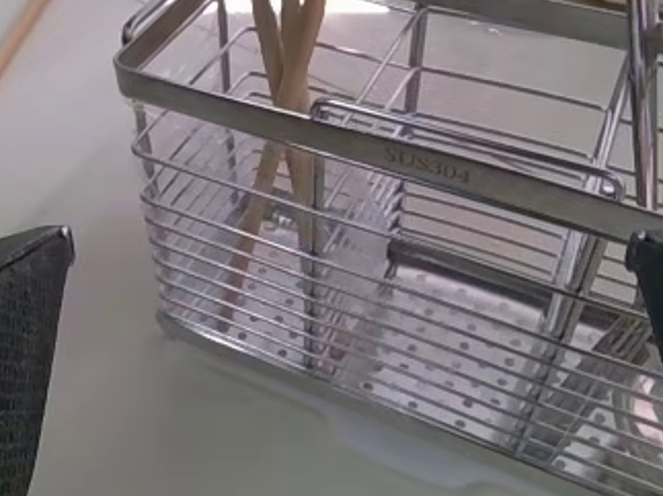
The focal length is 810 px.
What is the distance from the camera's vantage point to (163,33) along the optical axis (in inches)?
8.99

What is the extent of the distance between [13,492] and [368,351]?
0.747 feet

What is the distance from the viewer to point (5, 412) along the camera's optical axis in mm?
76

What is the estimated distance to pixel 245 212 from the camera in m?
0.270

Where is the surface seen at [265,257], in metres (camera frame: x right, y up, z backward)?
(-0.024, -0.003, -0.294)

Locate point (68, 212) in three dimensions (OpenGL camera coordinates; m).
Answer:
(-0.122, 0.016, -0.367)

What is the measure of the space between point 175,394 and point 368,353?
7.4cm

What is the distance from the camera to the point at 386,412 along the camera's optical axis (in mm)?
298

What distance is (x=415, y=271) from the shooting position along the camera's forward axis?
13.48 inches

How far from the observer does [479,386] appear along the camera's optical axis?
29.0cm

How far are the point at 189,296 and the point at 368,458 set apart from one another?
88 millimetres

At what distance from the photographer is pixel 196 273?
0.937ft

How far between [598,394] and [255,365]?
12.1 cm

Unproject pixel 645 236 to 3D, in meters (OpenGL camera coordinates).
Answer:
(0.037, 0.002, -0.103)

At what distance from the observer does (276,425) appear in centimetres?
30.0

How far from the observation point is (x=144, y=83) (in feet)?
0.683
